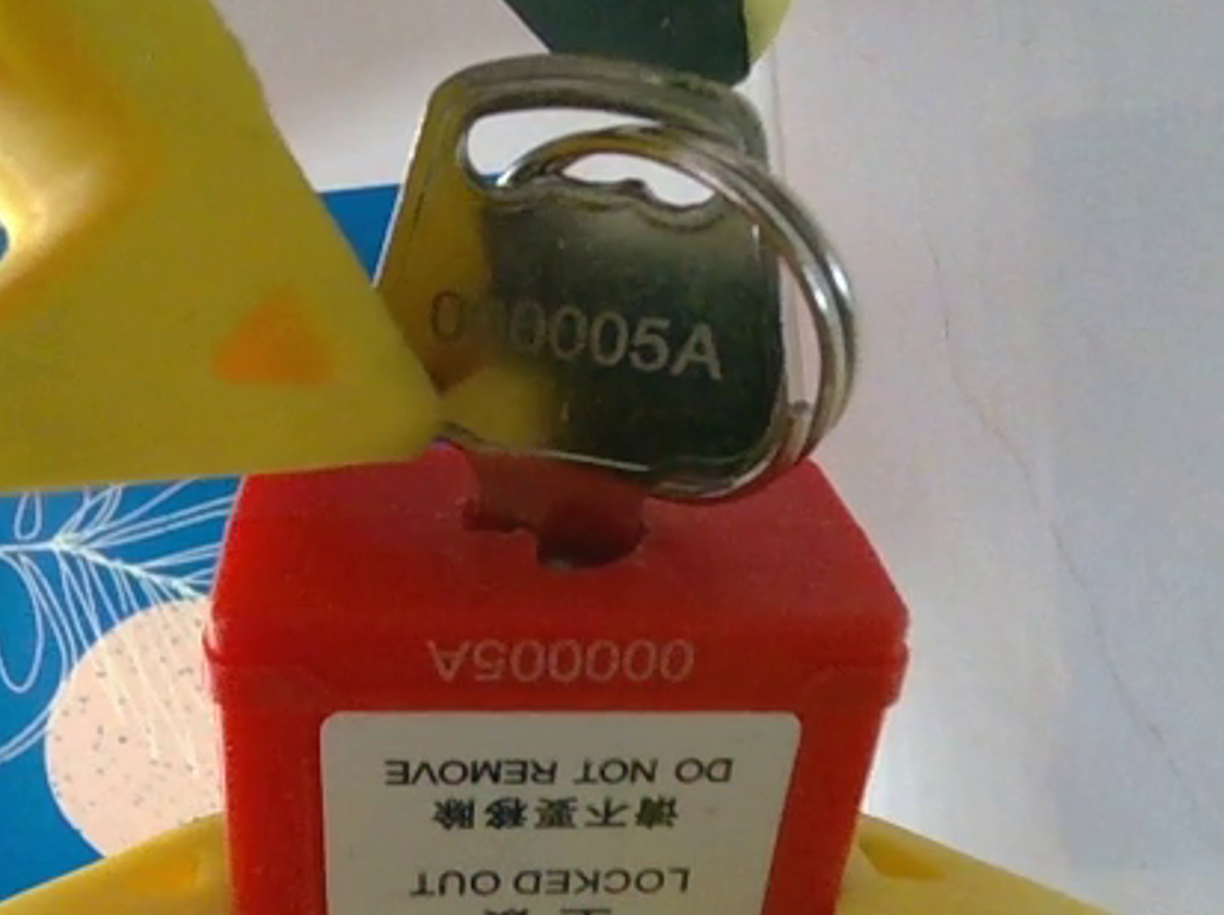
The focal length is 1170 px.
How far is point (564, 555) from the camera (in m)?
0.07
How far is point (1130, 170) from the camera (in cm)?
26.4
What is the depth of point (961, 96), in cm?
36.1
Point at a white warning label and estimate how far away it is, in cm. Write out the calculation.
Pixel: (546, 877)
Edges: (327, 888), (766, 888)
Size in the image = 766 - 327 = 439 px
Real size ≈ 2.6 cm
Depth = focal length * real size / size in the image = 1170 * 2.6 / 439 = 6.9 cm
